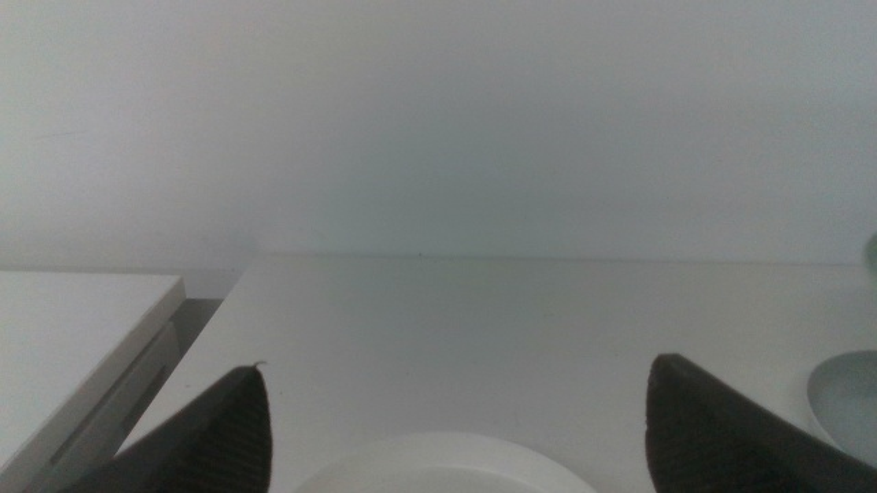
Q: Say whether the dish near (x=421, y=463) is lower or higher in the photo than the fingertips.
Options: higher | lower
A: lower
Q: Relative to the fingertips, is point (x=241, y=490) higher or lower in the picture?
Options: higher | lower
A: lower
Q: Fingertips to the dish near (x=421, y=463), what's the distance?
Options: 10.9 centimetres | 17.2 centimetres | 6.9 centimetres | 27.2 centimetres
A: 27.2 centimetres
